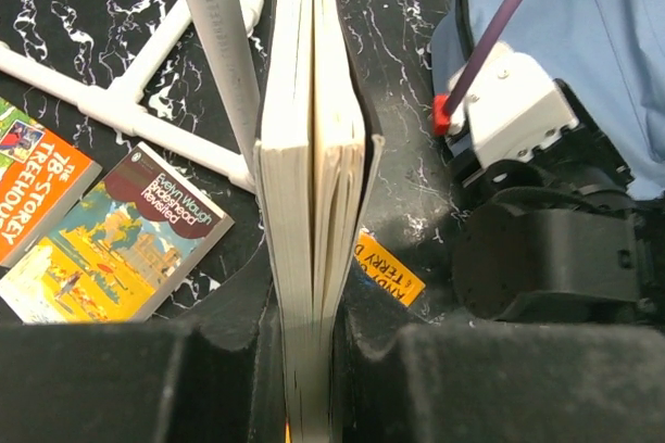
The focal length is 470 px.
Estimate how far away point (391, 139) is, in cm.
50.6
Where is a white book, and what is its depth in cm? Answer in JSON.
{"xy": [318, 134], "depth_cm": 8.1}
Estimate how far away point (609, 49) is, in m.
0.46
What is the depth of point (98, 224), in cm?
45.8
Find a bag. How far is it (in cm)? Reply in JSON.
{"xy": [648, 20], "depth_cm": 44.9}
